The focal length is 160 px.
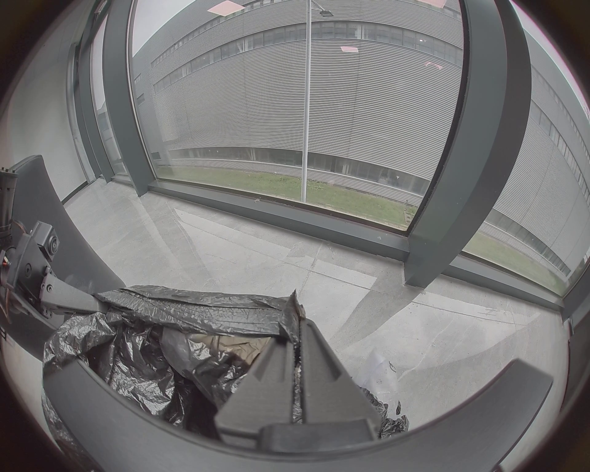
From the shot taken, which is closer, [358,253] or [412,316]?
[412,316]

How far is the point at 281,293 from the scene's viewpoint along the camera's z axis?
337 mm

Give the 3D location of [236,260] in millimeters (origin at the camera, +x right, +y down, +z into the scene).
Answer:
(-149, 63, 399)

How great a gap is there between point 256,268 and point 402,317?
35.5 cm

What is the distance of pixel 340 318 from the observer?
0.954 feet

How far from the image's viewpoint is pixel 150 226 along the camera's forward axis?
513mm

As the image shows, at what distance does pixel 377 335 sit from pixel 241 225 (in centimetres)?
46.7

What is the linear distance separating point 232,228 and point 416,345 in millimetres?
569

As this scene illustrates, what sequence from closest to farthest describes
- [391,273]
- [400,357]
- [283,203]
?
[400,357] < [391,273] < [283,203]

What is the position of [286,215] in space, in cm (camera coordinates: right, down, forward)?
(-2.1, -5.9, 44.9)

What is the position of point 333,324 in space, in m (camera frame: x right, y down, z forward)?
(0.078, 0.172, 0.284)

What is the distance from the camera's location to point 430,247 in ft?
0.947

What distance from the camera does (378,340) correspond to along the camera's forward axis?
0.252 m

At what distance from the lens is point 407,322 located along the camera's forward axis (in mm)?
268

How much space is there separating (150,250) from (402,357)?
2.432ft

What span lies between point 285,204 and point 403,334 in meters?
0.452

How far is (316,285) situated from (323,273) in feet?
0.120

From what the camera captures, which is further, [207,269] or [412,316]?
[207,269]

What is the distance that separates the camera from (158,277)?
0.353m

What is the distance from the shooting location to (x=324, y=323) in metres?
0.287

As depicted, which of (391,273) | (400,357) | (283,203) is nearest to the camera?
(400,357)

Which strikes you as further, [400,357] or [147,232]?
[147,232]

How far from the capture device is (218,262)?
0.394 metres
